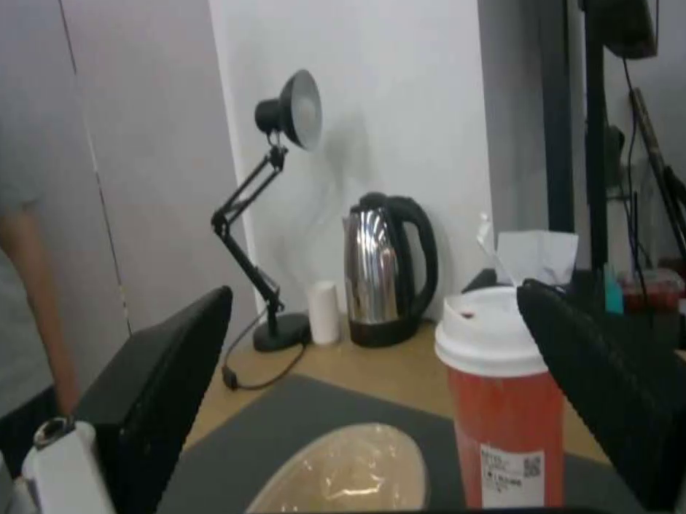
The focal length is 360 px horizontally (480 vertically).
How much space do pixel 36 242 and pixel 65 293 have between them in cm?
19.0

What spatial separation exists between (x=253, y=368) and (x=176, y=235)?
55.9 centimetres

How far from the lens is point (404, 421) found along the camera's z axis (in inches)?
19.99

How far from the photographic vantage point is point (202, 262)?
3.867ft

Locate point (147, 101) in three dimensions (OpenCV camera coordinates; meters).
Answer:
(-0.598, -0.357, 1.080)

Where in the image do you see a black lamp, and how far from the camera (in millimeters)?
[267,116], 738 millimeters

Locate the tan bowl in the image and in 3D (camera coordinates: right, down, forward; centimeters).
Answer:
[345,475], at (0.3, 17.1, 36.6)

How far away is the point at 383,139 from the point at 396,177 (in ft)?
0.23

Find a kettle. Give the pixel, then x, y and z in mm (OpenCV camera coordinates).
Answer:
(388, 271), at (94, 24, 721)

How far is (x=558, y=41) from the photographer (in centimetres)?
64.8

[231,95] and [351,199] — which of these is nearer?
[351,199]

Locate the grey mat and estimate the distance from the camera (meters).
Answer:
(314, 418), 0.562 meters

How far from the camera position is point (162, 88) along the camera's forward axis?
1095 mm

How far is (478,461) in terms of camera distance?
0.24 metres

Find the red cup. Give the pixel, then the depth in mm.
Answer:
[504, 418], 218 mm

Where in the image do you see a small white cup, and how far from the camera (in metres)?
[325, 310], 0.772 metres

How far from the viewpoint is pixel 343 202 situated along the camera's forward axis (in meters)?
0.92

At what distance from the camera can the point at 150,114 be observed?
3.562ft

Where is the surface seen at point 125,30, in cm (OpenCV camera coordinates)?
(-64.2, -50.4, 104.2)

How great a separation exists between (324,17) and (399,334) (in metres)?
0.59

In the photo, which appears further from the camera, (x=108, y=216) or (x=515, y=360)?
(x=108, y=216)

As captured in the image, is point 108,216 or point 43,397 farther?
point 108,216

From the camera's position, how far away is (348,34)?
0.82m
